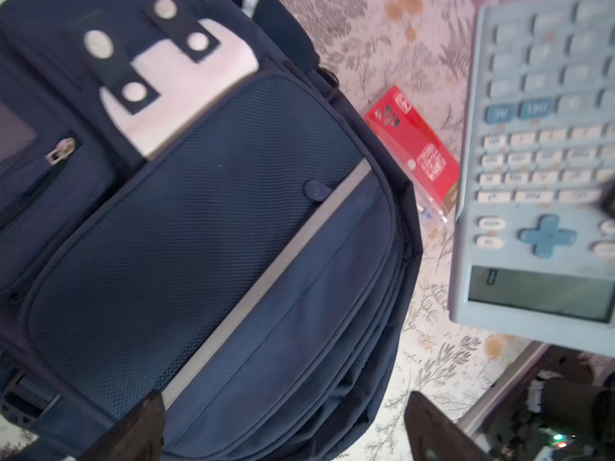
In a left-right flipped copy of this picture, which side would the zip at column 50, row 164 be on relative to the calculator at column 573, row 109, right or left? right
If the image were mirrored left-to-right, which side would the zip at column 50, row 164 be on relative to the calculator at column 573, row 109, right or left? right
